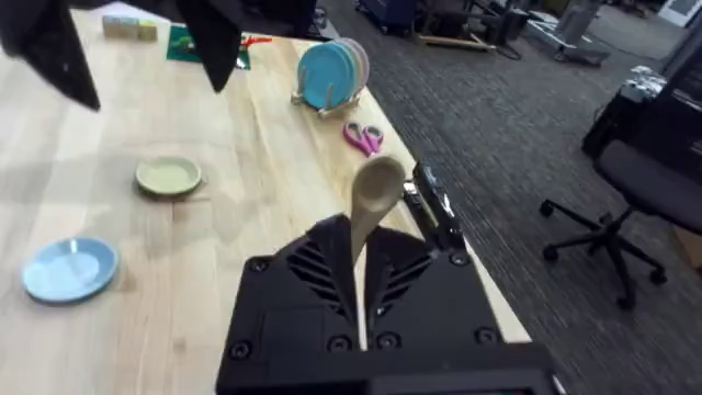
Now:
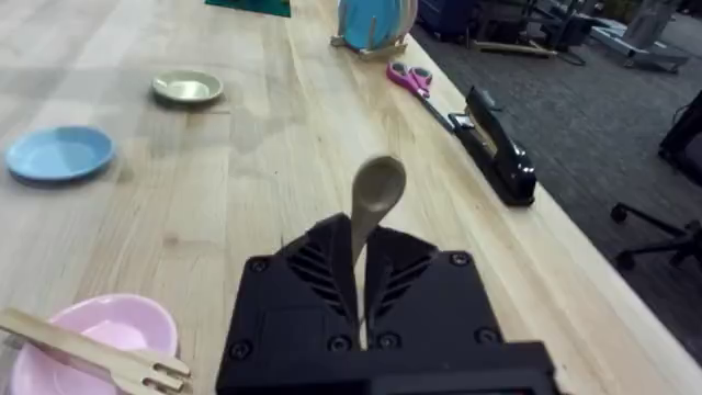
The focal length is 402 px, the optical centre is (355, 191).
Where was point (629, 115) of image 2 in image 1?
[558, 110]
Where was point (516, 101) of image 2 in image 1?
[458, 98]
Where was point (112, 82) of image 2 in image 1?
[96, 174]
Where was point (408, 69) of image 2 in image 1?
[362, 129]
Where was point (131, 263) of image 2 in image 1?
[151, 374]
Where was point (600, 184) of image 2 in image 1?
[531, 180]
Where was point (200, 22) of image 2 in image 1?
[165, 85]
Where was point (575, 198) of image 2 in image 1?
[510, 194]
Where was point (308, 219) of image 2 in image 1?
hidden
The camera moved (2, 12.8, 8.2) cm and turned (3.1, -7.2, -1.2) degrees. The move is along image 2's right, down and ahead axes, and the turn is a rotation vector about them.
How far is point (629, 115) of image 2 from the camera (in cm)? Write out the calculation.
Match in image 1: (558, 110)
Lens distortion: small
Corrected for the turn = (558, 110) rotated by (-3.1, 7.2, 1.2) degrees = (625, 132)
Disparity in y = 132 − 115 = 17 px
Pixels from centre = 132 − 191 = -59 px
Depth = (focal length × move down − pixels from centre × move ahead) / disparity = (402 × 12.8 − (-59) × 8.2) / 17 = (5145.6 − (-483.8)) / 17 = 5629.4 / 17 = 331.1 cm
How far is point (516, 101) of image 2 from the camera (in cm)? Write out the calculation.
Match in image 1: (458, 98)
Lens distortion: small
Corrected for the turn = (458, 98) rotated by (-3.1, 7.2, 1.2) degrees = (514, 120)
Disparity in y = 120 − 101 = 19 px
Pixels from centre = 120 − 191 = -71 px
Depth = (focal length × move down − pixels from centre × move ahead) / disparity = (402 × 12.8 − (-71) × 8.2) / 19 = (5145.6 − (-582.2)) / 19 = 5727.8 / 19 = 301.5 cm
